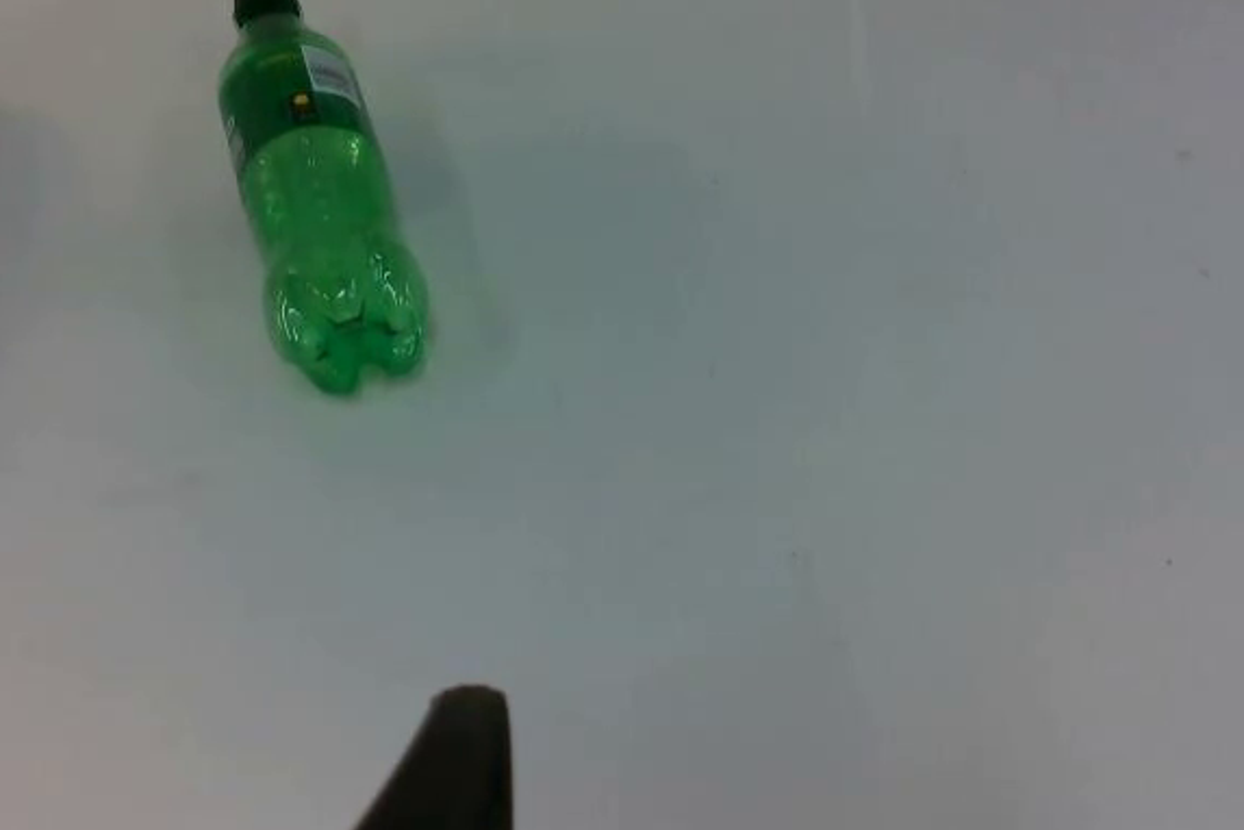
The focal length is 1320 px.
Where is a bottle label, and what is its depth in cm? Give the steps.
Pixel: (292, 85)
Edge pixels: (224, 121), (355, 82)
Apparent span = sqrt((355 - 224)**2 + (121 - 82)**2) = 137 px
Physical span ~ 5.6 cm
Distance from the camera = focal length * physical span / apparent span = 1320 * 5.6 / 137 = 54.0 cm
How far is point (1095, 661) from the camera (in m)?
0.430
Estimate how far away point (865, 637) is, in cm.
44.0
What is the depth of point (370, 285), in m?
0.485
